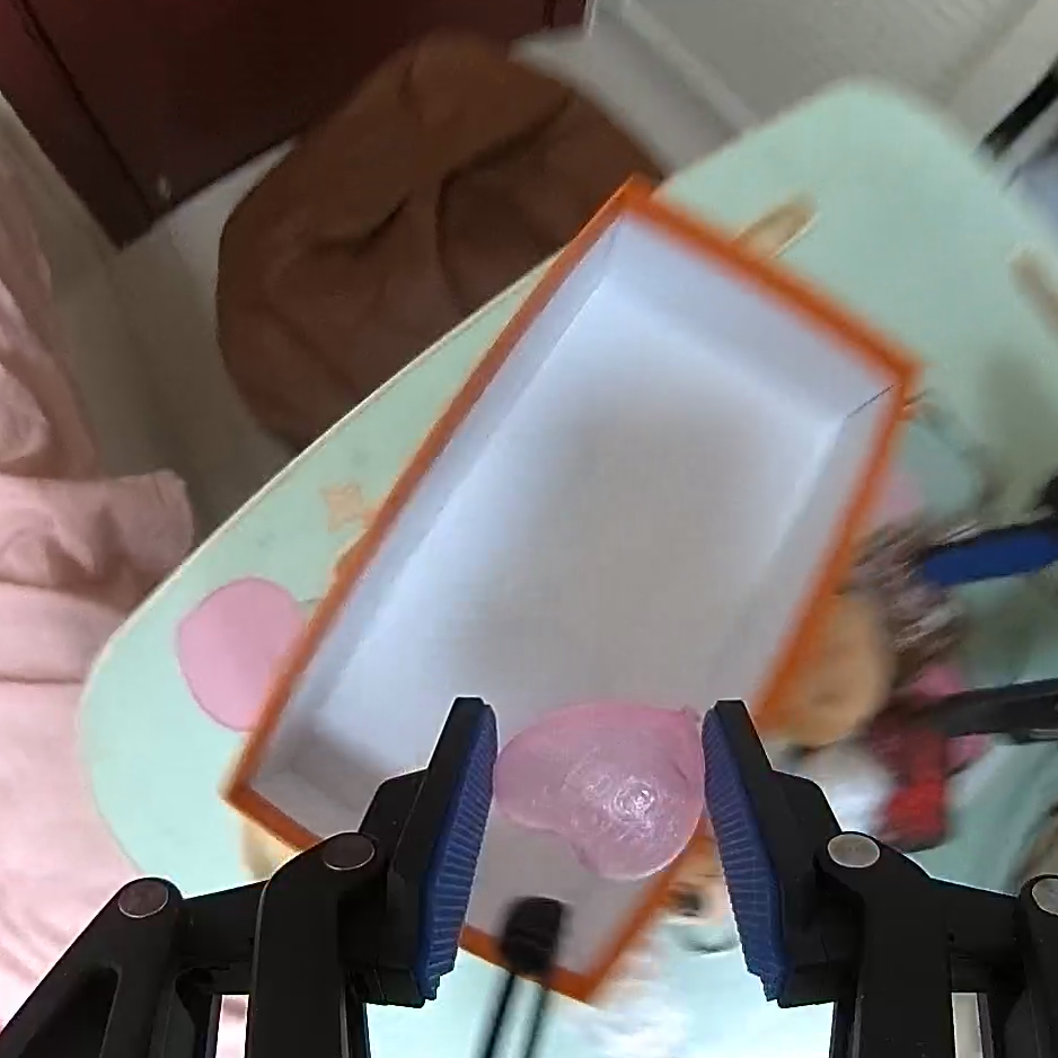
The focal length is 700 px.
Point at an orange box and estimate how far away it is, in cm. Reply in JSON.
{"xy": [637, 504], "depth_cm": 27.3}
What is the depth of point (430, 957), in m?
0.072
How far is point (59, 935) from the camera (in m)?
0.241
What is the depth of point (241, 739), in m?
0.241
